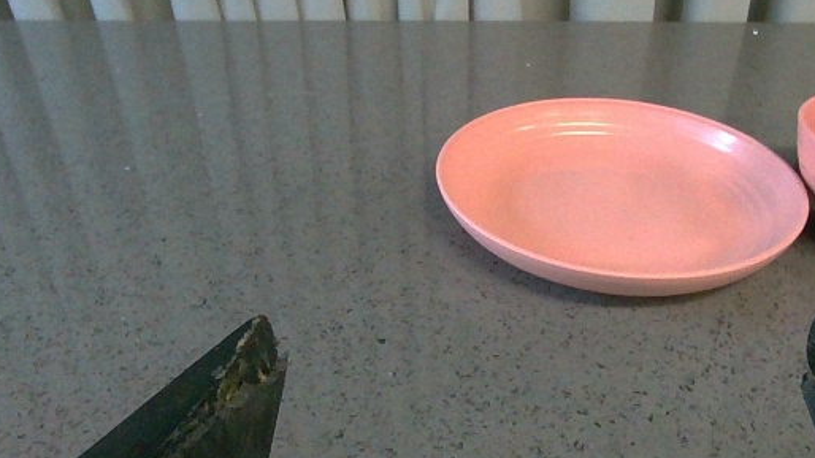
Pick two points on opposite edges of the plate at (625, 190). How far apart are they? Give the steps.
Actual size ≈ 18.3 cm
Edges: (434, 170), (804, 223)
Size in the image = √((804 - 434)² + (223 - 170)²) = 374 px
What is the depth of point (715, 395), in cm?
24.0
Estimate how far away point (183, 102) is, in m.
0.497
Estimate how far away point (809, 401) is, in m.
0.097
